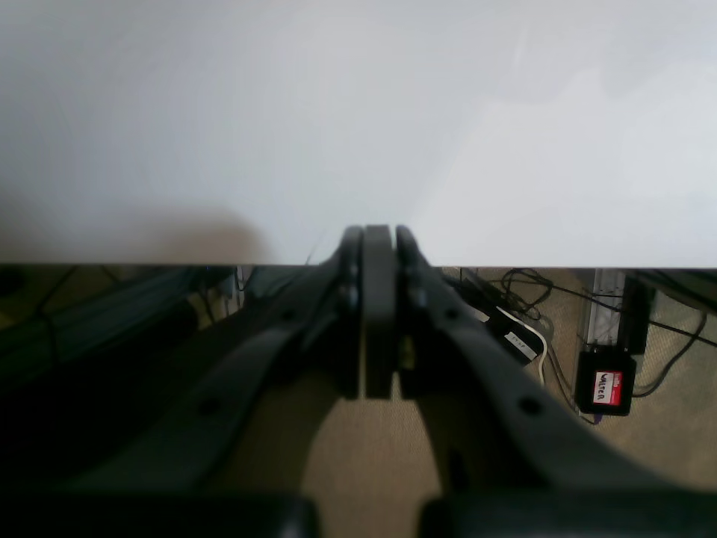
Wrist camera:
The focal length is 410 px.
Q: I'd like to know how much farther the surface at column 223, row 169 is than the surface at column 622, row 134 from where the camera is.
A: Approximately 1.1 in
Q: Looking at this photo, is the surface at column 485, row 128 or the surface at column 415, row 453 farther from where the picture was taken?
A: The surface at column 415, row 453
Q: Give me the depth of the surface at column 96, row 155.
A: Approximately 7.3 in
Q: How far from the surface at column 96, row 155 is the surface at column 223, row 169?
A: Approximately 2.4 in
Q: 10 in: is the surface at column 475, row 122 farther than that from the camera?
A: No
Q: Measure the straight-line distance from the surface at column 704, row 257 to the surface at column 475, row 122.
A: Approximately 4.1 in
